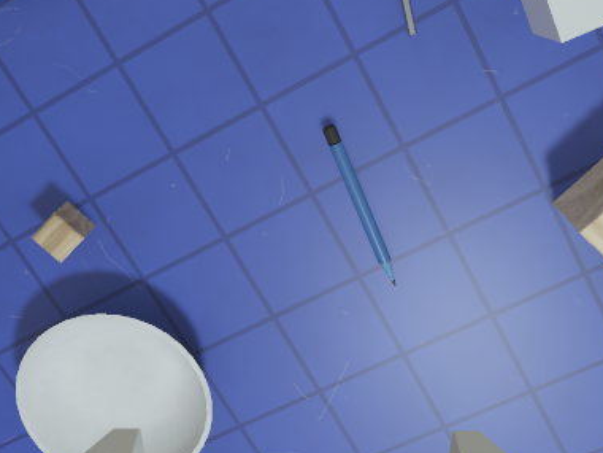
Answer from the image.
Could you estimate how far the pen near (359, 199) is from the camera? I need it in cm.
35
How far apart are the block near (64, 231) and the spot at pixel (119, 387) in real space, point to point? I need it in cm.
10
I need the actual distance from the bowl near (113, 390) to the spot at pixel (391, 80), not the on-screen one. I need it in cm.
24
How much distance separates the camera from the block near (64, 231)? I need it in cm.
35
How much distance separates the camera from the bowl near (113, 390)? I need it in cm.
40
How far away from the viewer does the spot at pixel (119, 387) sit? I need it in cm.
40
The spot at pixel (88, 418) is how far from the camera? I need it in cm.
41
